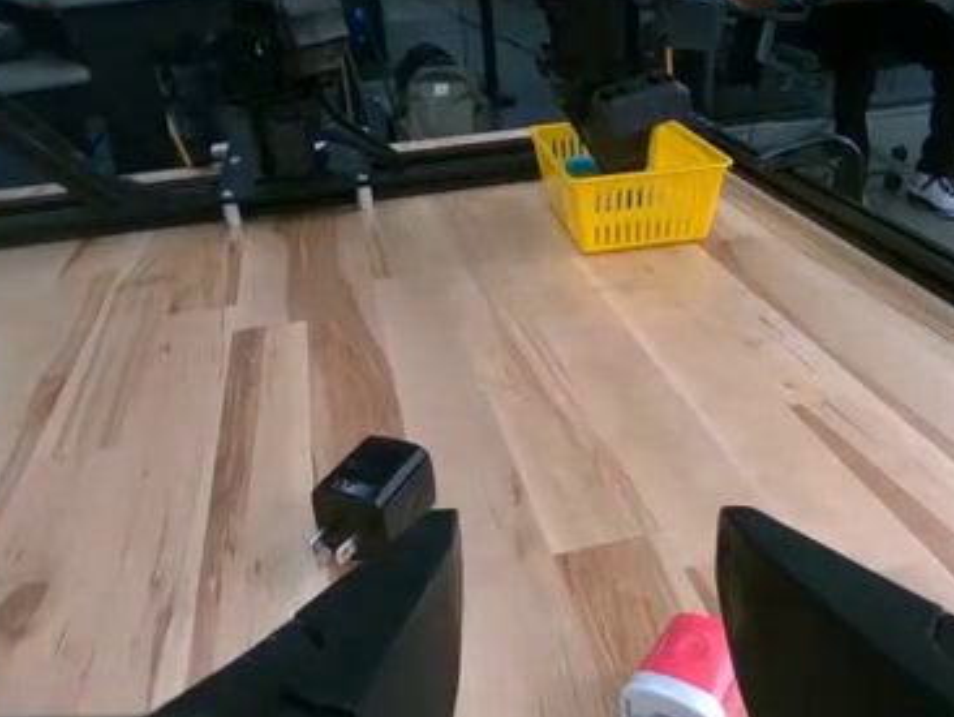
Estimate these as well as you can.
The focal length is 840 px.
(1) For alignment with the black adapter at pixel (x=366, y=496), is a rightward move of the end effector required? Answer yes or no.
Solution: No.
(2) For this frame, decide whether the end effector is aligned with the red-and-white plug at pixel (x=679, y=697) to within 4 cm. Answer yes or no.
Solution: No.
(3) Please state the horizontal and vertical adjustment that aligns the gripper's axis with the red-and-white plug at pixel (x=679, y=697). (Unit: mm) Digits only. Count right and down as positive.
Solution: [31, 96]
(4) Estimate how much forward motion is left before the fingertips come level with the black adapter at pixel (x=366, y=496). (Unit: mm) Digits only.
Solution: 181
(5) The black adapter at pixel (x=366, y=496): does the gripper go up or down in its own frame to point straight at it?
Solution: down
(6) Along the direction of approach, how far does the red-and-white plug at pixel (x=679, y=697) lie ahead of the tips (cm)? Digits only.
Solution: 8.3
